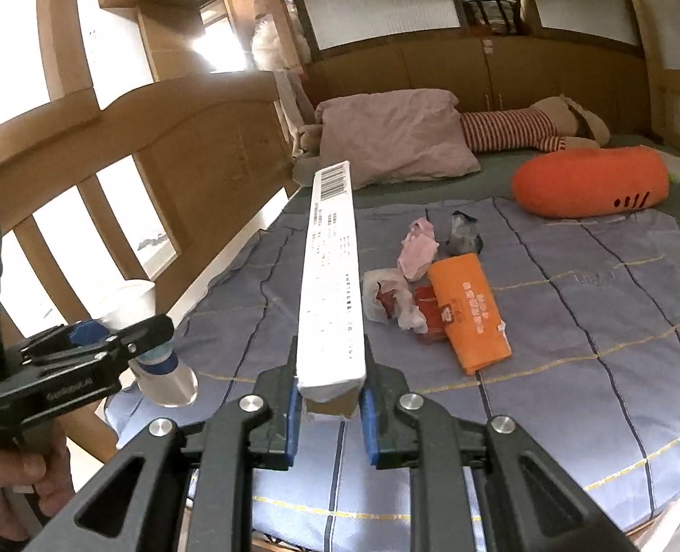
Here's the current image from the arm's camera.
Question: Which of the surface at (411,137) and the surface at (307,140) is the camera farther from?
Answer: The surface at (307,140)

Question: depth from camera for the surface at (418,263)
Answer in centimetres.
Answer: Roughly 47 cm

Question: Which one is less deep in the scene, the surface at (438,338) or the surface at (524,119)?
Answer: The surface at (438,338)

